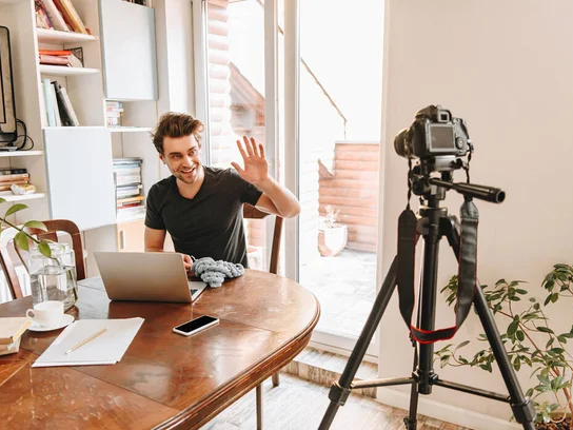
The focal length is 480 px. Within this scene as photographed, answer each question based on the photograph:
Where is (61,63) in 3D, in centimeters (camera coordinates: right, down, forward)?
(-119, -80, 252)

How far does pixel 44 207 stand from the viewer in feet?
7.90

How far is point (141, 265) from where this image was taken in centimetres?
138

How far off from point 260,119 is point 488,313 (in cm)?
183

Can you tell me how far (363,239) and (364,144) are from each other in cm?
50

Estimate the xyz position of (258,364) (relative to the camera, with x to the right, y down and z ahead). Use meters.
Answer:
(-0.06, 0.34, 1.08)

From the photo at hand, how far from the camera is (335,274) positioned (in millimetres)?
2759

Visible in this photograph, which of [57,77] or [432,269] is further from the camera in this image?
[57,77]

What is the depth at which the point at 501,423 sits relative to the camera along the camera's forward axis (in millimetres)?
1976

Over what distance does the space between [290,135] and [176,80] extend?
0.83 meters

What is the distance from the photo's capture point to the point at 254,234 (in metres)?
2.95

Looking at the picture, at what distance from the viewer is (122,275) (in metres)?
1.42

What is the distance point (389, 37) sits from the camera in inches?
79.9

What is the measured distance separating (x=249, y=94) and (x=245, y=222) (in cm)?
78

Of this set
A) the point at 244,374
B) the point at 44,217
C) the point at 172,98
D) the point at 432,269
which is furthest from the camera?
the point at 172,98

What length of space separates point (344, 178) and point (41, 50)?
172 centimetres

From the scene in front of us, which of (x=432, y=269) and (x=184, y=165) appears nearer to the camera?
(x=432, y=269)

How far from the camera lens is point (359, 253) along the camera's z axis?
8.60 ft

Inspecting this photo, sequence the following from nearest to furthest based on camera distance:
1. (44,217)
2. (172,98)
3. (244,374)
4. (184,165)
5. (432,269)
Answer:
1. (244,374)
2. (432,269)
3. (184,165)
4. (44,217)
5. (172,98)

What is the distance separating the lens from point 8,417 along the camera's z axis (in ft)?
2.87

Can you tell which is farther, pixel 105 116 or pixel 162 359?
pixel 105 116

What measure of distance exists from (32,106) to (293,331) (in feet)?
6.23

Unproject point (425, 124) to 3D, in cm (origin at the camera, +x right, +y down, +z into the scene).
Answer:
(33, -22, 116)
